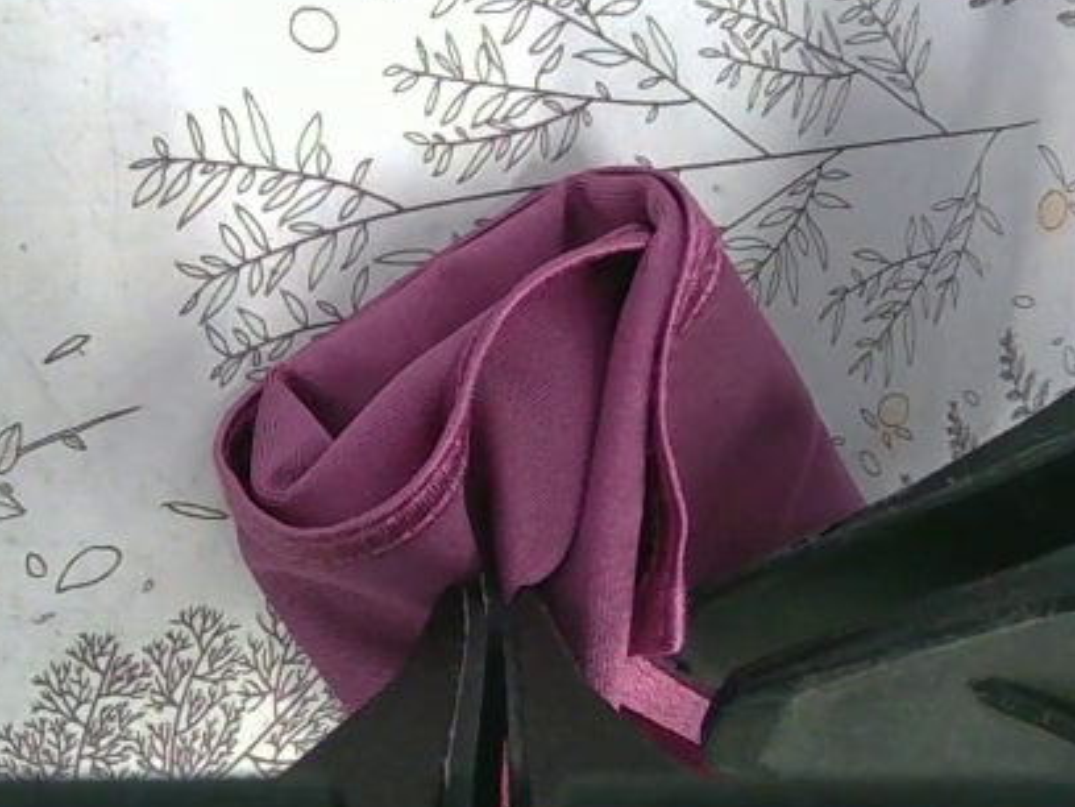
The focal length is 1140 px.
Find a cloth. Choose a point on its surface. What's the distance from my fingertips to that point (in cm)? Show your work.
Where the fingertips would meet: at (497, 601), depth ≈ 14.9 cm
Cloth: at (551, 431), depth ≈ 14.4 cm
Forward = object depth − fingertip depth = 14.4 − 14.9 = -0.5 cm
Right of the fingertips ≈ 0.7 cm
Down from the fingertips ≈ -2.2 cm
Distance = √(forward² + right² + down²) = √((-0.5)² + 0.7² + (-2.2)²) = 2.4 cm
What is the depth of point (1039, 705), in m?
0.139
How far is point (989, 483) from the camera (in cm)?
16.2
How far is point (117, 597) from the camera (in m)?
0.146
